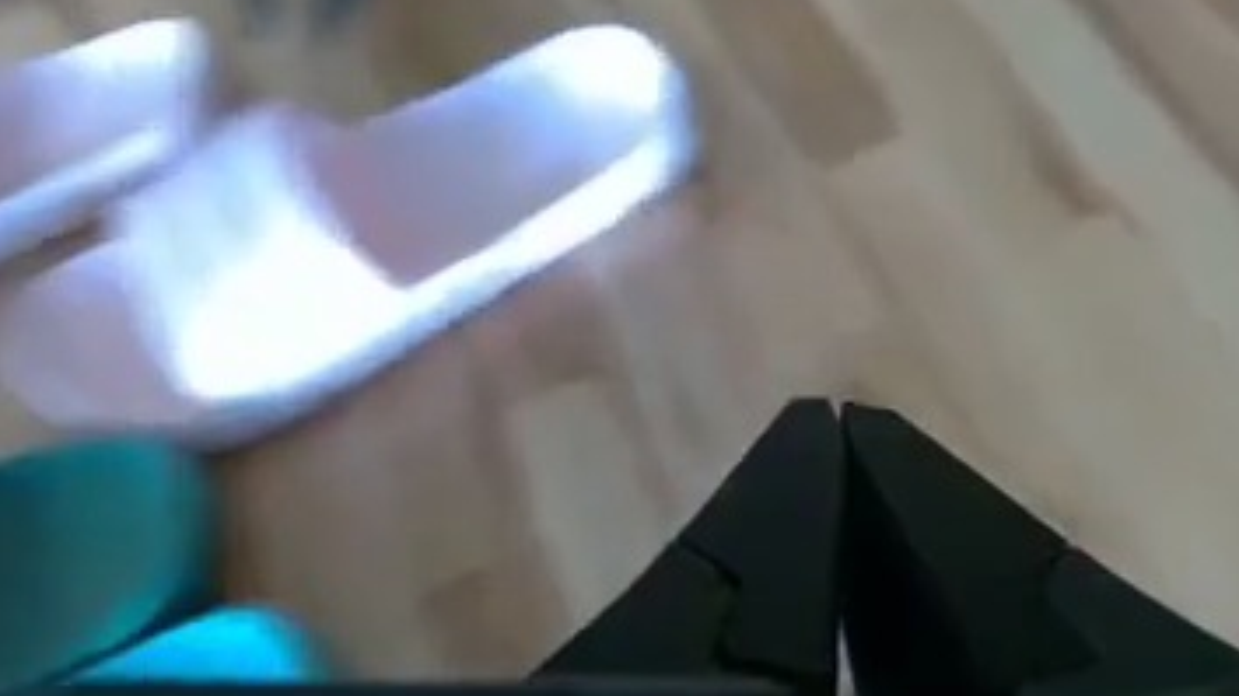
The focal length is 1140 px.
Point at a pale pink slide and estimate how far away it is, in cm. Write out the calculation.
Pixel: (327, 236)
Edges: (37, 409), (642, 37)
Span in the image = √((642 - 37)² + (409 - 37)²) = 710 px
Actual span ≈ 25.6 cm
Depth = focal length · actual span / span in the image = 1140 · 25.6 / 710 = 41.1 cm
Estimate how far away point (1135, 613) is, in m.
0.066
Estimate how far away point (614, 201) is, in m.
0.423
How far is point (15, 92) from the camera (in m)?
0.460
